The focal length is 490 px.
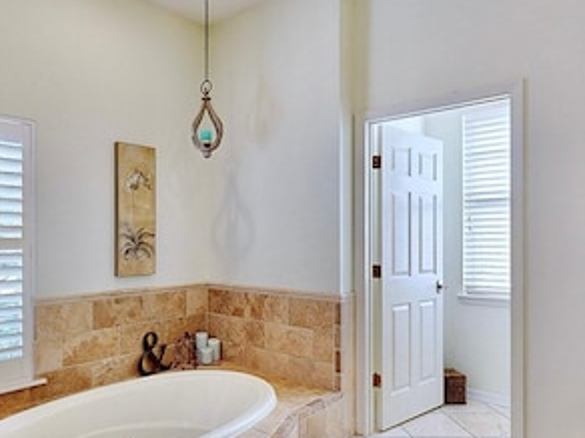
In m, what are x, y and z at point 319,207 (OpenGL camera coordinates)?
(0.14, 0.07, -3.11)

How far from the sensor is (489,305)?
402 centimetres

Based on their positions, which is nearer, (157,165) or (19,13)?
(19,13)

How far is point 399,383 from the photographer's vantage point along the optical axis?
332 centimetres

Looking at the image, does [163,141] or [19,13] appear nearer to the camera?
[19,13]

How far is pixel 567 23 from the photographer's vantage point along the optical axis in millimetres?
2492

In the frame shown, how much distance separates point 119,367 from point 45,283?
727 millimetres

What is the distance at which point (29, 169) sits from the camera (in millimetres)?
2502

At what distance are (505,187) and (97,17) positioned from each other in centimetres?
316

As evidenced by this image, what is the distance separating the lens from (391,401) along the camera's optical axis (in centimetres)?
324

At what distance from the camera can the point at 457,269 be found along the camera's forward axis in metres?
4.20

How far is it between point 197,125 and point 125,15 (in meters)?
0.87

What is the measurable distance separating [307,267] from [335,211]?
404mm

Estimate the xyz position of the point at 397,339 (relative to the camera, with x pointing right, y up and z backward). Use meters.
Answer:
(0.65, -0.79, -3.29)

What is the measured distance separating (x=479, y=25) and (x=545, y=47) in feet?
1.18

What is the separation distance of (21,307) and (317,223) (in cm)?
178

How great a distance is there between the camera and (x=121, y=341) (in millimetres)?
2939

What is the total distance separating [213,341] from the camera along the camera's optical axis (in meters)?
3.41

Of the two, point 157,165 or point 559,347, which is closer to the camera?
point 559,347

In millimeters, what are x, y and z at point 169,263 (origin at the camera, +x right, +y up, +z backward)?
(-885, -311, -3326)

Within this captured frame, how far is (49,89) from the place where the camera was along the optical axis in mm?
2627
